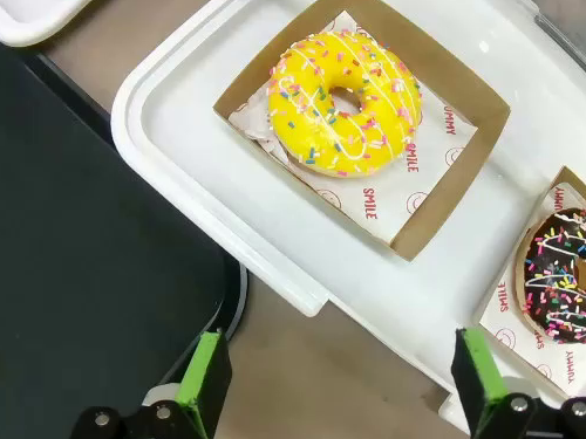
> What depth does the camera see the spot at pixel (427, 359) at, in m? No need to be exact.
0.23
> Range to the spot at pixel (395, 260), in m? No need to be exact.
0.24
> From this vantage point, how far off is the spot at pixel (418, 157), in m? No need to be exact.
0.25
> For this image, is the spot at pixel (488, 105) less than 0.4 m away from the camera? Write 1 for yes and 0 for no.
1
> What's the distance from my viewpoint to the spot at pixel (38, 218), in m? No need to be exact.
0.26
